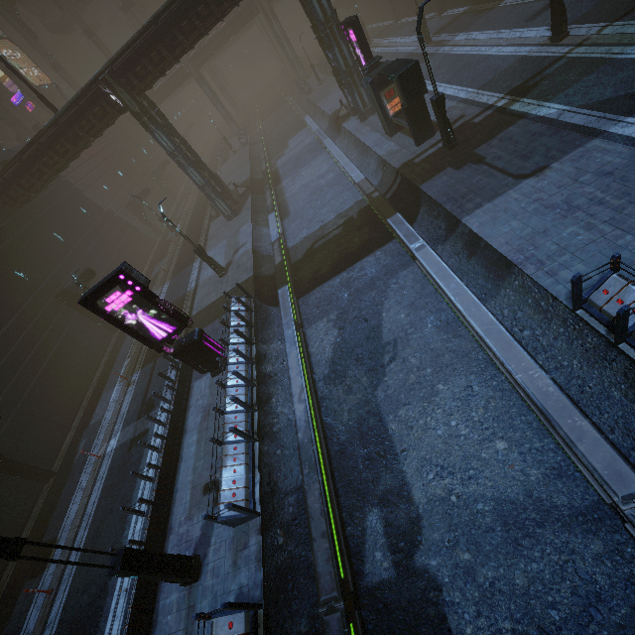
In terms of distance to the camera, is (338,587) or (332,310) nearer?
(338,587)

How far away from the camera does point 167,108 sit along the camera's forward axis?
228 ft

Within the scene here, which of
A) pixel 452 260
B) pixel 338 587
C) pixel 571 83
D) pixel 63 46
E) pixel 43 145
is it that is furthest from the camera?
pixel 63 46

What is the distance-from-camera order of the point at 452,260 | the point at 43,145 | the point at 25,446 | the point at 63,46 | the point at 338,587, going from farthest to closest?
1. the point at 63,46
2. the point at 43,145
3. the point at 25,446
4. the point at 452,260
5. the point at 338,587

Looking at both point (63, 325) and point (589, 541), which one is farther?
point (63, 325)

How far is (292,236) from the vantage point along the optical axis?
2191cm

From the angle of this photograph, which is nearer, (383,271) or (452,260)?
(452,260)

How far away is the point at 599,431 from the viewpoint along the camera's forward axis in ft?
21.8

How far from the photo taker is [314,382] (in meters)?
12.7

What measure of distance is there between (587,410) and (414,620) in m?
6.18

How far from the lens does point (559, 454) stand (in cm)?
733

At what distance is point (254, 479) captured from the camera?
396 inches

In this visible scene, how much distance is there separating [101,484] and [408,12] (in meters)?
54.3

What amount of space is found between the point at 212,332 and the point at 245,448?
8323mm

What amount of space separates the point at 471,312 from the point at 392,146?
13.9m

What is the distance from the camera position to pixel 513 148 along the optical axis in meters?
13.1

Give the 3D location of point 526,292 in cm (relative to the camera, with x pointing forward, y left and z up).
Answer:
(945, -622, 75)

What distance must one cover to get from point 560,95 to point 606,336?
1226cm

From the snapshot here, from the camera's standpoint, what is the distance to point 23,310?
69.3 ft

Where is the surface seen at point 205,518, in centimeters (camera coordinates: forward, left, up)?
(870, 306, -551)

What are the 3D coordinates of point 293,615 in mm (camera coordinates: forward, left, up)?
(7855, 601, -7377)

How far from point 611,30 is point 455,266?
13.7m

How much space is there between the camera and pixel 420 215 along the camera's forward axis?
15.1 m
